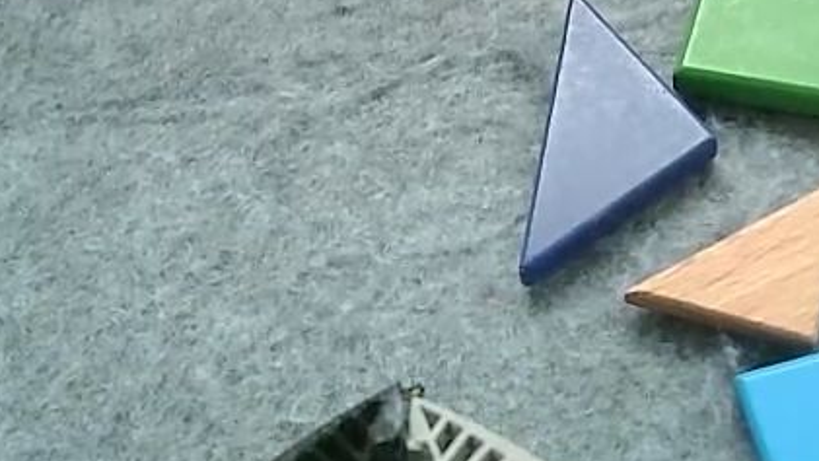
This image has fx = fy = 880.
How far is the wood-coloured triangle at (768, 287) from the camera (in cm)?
15.9
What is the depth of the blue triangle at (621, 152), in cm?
17.3
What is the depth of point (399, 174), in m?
0.19
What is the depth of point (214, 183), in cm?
20.4
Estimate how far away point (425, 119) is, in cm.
19.6
